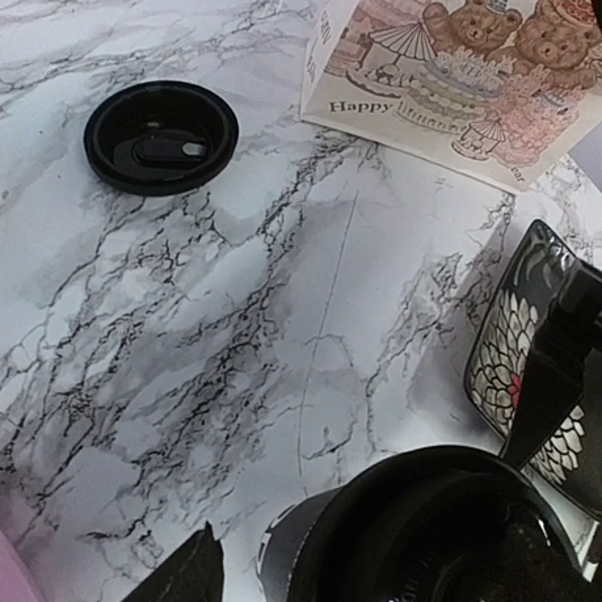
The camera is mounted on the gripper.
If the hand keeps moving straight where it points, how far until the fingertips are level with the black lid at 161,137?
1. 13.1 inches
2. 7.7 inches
2
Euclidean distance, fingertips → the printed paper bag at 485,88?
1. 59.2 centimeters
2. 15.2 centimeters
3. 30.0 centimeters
3
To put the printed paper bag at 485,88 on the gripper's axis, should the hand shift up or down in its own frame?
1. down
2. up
2
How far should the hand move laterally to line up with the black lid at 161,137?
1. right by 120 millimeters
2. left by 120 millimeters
2
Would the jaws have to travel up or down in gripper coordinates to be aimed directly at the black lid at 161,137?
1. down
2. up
2
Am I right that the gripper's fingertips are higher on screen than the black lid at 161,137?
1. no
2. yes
1
